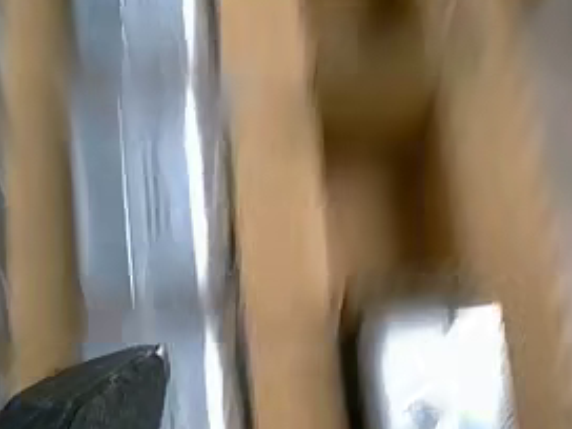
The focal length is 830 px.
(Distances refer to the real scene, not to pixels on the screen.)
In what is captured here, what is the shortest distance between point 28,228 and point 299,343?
0.054 metres

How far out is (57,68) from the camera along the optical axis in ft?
0.529

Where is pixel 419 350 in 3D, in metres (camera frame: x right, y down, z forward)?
(0.023, 0.023, 0.136)

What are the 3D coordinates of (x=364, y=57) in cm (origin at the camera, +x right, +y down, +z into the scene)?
(1.6, -3.0, 16.4)

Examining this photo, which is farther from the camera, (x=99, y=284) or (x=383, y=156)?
(x=383, y=156)

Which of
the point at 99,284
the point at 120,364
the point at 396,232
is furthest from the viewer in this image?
the point at 396,232

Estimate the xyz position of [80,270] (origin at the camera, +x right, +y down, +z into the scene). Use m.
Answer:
(-0.034, 0.010, 0.143)

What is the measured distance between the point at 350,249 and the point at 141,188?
5.3 cm

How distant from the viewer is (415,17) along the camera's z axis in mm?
173

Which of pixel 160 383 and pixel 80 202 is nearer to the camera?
pixel 160 383

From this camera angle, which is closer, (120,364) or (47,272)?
(120,364)

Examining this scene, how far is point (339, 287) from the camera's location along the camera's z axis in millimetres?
147

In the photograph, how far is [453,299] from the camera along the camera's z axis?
0.139 meters

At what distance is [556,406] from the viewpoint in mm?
138

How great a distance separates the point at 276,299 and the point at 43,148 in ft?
0.171

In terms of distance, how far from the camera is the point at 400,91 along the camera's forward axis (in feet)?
0.559

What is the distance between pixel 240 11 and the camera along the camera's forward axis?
167 millimetres

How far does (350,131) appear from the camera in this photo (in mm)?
180

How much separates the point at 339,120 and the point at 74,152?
5.6 cm

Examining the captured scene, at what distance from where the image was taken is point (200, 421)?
132 mm

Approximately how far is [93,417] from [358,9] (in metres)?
0.130

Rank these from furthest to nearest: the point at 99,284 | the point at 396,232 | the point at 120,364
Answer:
1. the point at 396,232
2. the point at 99,284
3. the point at 120,364
